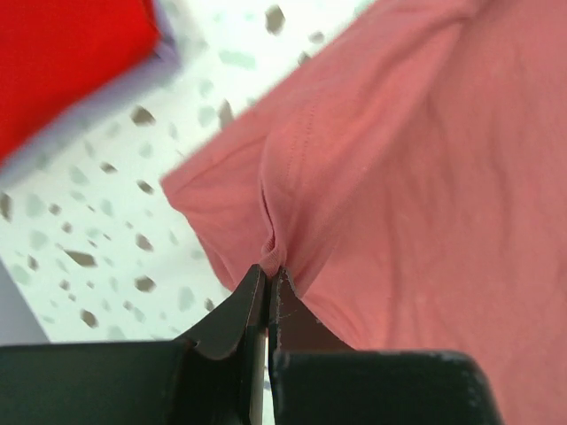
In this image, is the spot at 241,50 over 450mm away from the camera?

no

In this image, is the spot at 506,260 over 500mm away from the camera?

no

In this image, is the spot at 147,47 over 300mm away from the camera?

no

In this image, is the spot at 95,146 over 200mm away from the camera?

yes

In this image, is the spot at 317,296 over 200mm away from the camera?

yes

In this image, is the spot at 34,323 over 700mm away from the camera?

no

